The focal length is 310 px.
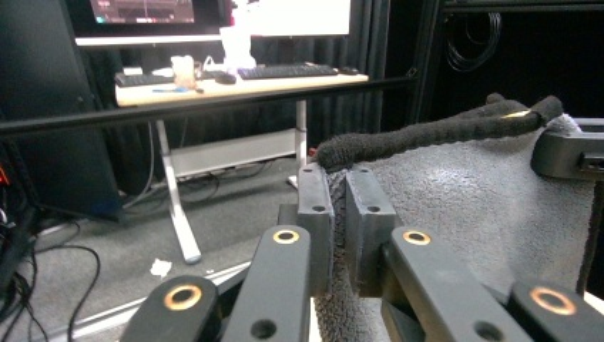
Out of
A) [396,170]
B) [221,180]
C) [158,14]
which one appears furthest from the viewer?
[221,180]

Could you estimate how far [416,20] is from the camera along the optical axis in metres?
1.270

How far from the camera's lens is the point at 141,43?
49.44 inches

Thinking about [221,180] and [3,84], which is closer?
[3,84]

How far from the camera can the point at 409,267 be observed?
0.061 meters

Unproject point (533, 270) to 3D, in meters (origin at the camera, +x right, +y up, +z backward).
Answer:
(0.127, -0.054, -0.168)

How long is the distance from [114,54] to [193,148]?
24.74 inches

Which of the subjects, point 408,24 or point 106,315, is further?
point 408,24

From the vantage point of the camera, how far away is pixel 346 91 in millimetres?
1202

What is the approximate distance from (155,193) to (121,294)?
2.420 feet

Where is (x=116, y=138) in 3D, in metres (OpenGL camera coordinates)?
(-1.010, 0.177, -1.666)

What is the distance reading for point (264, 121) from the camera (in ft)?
6.669

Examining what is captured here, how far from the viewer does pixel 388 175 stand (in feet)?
0.454

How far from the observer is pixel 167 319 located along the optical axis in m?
0.050

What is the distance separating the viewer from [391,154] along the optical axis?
139 millimetres

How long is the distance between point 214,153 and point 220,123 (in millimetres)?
371

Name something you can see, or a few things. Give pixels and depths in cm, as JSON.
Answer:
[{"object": "dark bar", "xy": [212, 104], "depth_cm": 96.1}, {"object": "towel", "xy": [456, 205], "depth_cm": 15.4}, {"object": "keyboard", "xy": [285, 70], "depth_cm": 138.4}]

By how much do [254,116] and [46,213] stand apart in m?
1.239
